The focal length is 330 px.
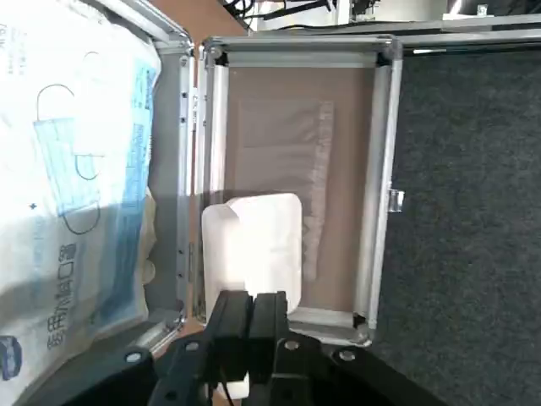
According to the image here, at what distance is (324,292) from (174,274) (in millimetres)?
137

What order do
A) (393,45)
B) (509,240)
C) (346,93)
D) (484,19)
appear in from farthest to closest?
(509,240), (484,19), (346,93), (393,45)

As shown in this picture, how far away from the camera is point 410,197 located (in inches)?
28.30

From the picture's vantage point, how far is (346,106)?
279 millimetres

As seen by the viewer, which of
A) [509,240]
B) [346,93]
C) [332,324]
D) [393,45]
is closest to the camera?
[393,45]

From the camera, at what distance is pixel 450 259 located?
0.700 m

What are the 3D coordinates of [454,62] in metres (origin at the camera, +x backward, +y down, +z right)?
(-0.677, -0.302, 0.378)

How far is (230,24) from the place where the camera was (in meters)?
0.608

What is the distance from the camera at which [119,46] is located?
0.214 m

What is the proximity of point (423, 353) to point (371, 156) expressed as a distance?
0.639m

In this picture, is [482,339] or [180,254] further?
[482,339]

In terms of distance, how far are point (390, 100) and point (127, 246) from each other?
0.233 m

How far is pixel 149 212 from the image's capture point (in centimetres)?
27.9

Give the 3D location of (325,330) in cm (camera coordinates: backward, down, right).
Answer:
(-29.5, 11.2, 4.8)

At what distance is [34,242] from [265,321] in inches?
5.81

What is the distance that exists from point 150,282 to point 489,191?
26.87 inches

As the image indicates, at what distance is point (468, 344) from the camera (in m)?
0.699

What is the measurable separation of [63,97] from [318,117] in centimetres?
18.8

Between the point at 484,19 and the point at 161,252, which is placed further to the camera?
the point at 484,19

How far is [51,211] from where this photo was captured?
0.620ft

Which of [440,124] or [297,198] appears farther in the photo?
[440,124]

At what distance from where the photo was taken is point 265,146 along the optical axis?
297 mm

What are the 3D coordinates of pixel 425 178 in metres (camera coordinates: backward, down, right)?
(-0.708, -0.062, 0.331)
